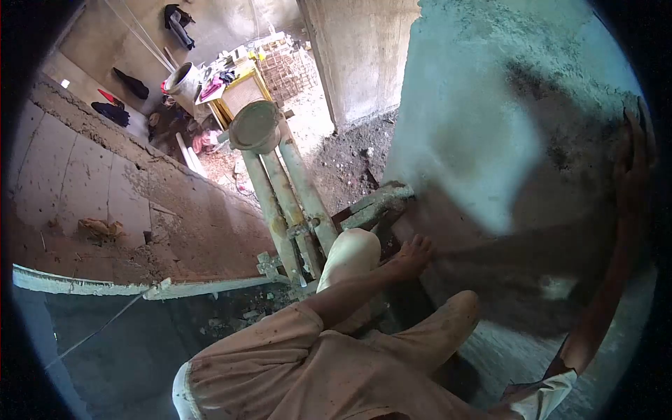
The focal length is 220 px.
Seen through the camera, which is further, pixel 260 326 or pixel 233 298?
pixel 233 298

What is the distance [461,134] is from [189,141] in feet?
12.38

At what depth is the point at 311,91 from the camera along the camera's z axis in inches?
105.35

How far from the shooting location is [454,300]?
0.51 m

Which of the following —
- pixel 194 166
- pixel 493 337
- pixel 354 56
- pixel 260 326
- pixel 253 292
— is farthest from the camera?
pixel 194 166

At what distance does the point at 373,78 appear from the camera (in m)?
1.74

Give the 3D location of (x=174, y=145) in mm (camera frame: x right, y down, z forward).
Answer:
(-2972, -1265, 2986)

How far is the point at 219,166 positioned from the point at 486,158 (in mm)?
2938

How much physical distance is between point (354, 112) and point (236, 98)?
156.6cm

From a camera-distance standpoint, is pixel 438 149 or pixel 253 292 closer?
pixel 438 149

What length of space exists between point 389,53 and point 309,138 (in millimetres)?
1413

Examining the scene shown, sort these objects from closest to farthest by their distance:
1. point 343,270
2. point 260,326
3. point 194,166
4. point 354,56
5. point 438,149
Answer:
1. point 260,326
2. point 343,270
3. point 438,149
4. point 354,56
5. point 194,166

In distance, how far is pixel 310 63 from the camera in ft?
7.98

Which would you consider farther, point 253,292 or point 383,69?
point 253,292

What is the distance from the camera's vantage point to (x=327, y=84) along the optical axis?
62.56 inches

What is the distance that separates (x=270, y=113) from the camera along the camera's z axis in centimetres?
82.1

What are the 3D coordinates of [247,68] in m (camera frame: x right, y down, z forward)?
(-1.183, -1.945, 2.204)

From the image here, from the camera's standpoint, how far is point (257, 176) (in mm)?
958

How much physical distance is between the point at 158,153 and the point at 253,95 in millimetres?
2174

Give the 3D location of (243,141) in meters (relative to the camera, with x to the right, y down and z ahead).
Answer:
(-0.396, -0.310, 0.826)

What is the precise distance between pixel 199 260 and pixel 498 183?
1059mm

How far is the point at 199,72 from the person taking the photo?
2232mm

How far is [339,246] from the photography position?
52.9 cm
